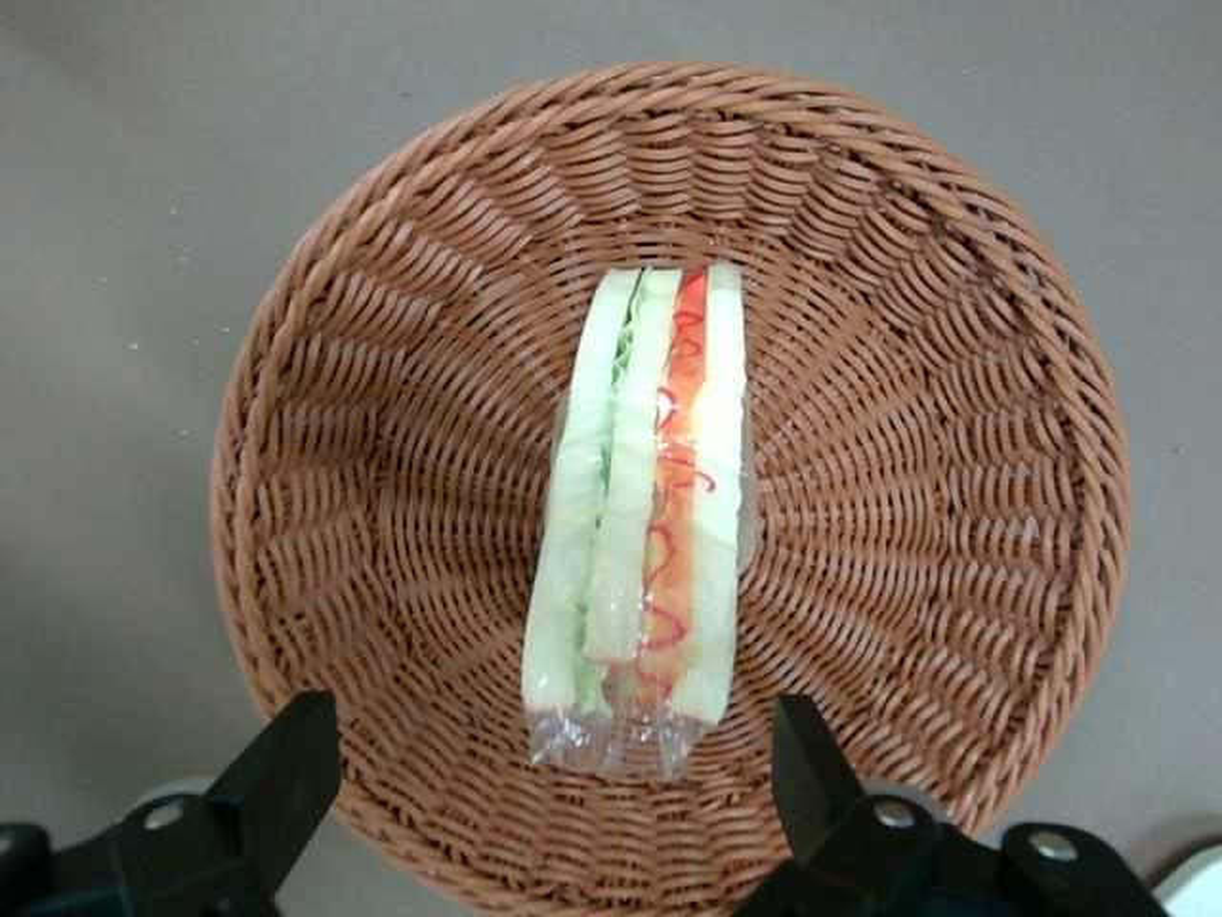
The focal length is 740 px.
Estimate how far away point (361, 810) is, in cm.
25.0
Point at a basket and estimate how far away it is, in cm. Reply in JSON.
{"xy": [930, 583], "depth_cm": 28.2}
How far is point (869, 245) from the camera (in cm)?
24.4
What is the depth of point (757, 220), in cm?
25.7
